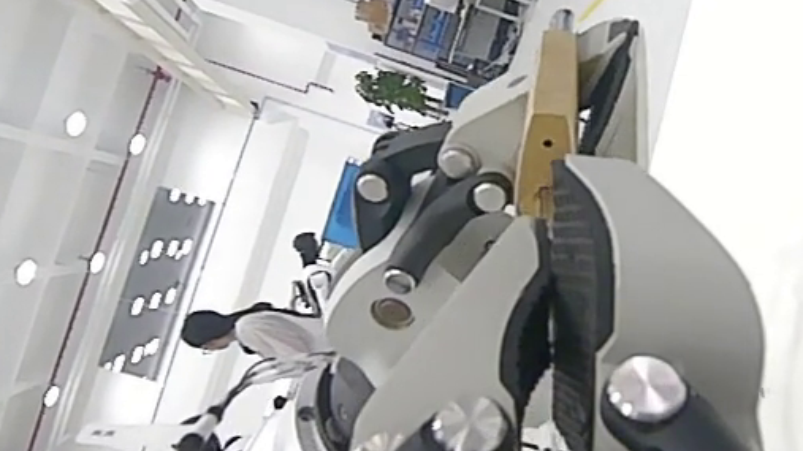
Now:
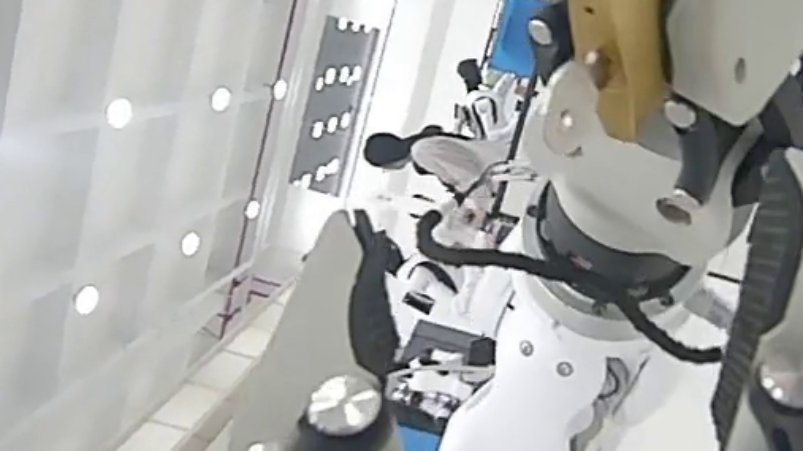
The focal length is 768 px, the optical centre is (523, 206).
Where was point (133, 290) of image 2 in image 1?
out of view
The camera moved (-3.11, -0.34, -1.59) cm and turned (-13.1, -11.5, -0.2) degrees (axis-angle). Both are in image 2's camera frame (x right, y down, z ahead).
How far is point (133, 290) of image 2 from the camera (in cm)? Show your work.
In image 1: out of view, so can't triangulate
Estimated depth ≈ 540.1 cm
